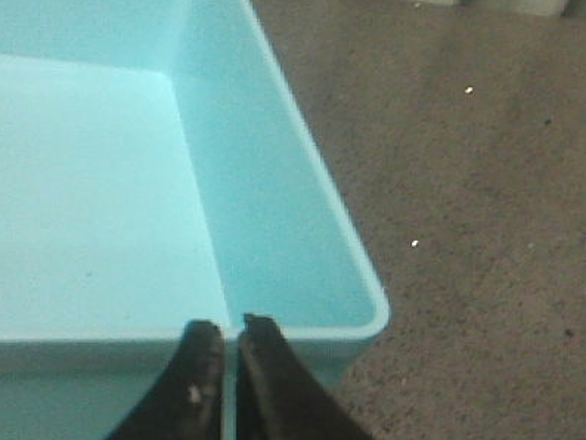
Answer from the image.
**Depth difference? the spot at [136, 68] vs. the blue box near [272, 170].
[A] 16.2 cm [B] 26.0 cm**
[A]

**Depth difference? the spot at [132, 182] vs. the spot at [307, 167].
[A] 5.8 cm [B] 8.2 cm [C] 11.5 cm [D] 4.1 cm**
[C]

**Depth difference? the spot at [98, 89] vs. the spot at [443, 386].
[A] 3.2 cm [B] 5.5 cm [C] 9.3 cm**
[C]

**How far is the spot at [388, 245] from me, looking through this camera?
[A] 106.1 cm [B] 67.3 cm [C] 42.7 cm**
[C]

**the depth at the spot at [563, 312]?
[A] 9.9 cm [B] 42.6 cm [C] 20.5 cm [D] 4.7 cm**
[B]

